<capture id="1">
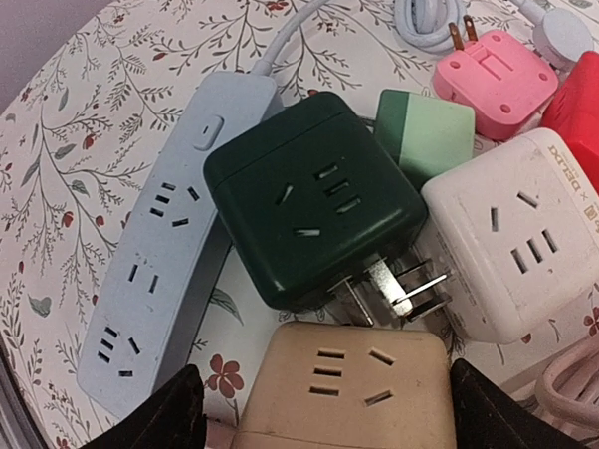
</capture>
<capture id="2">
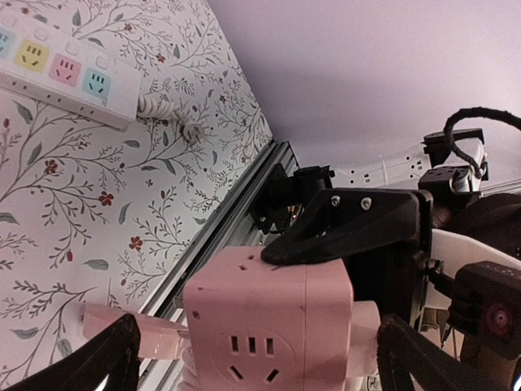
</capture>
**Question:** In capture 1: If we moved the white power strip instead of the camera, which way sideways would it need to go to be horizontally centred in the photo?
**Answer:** Right

